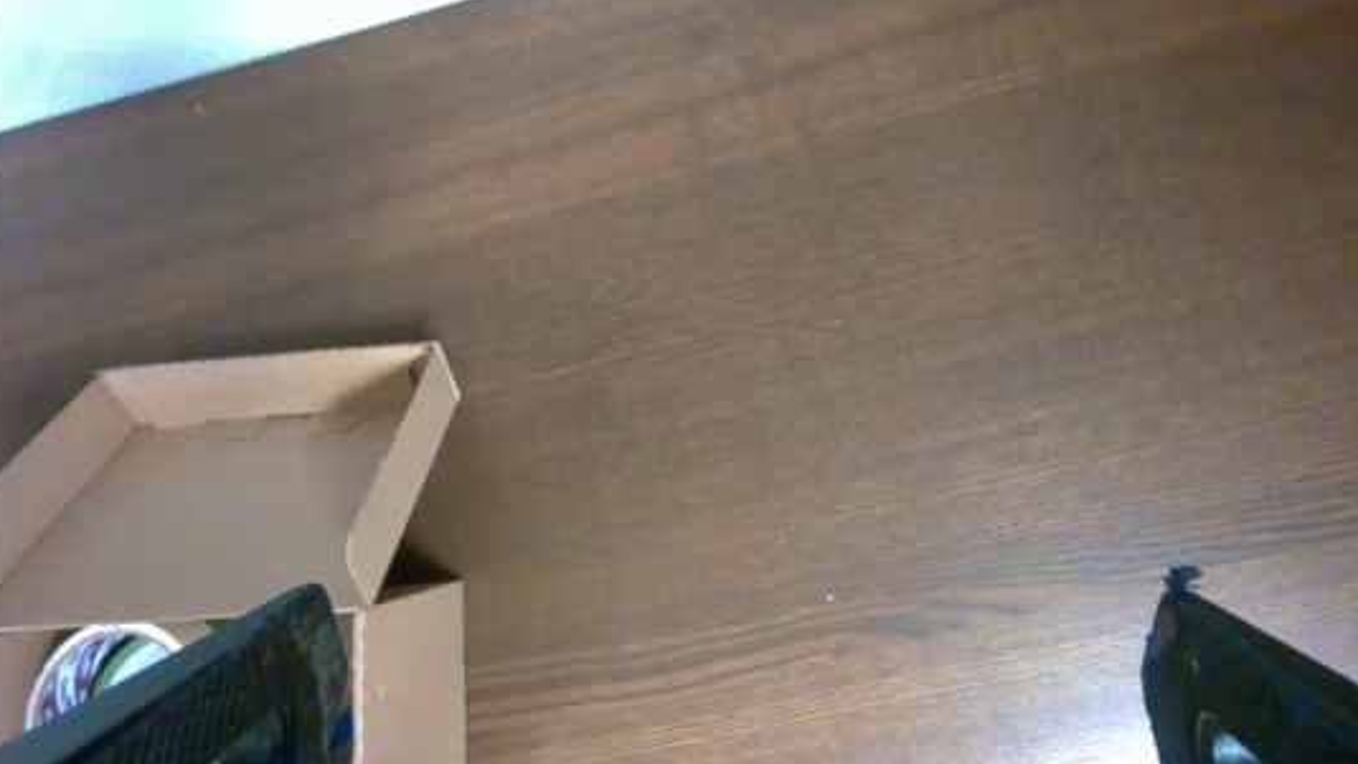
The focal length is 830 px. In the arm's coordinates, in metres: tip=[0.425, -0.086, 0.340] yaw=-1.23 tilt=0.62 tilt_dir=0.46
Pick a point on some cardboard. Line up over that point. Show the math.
Cardboard: at (214, 486)
Where the gripper would land: (804, 513)
Error right in the picture ≈ -0.302 m
Error up in the picture ≈ 0.012 m
Picture right, in the arm's axes = (cos(yaw), sin(yaw)) = (cos(-1.23), sin(-1.23)) = (0.334, -0.942)
Picture up, in the arm's axes = (-sin(yaw), cos(yaw)) = (0.942, 0.334)
Move = error right × picture right + error up × picture up = -0.302 × (0.334, -0.942) + 0.012 × (0.942, 0.334) = (-0.090, 0.288) m
New position = tip + move = (0.425, -0.086) + (-0.090, 0.288) = (0.335, 0.202) m
Length of the move = √((-0.090)² + 0.288²) = 0.302 m
Lined up before moving (within 0.02 m)? 0.302 ≥ 0.02, so no
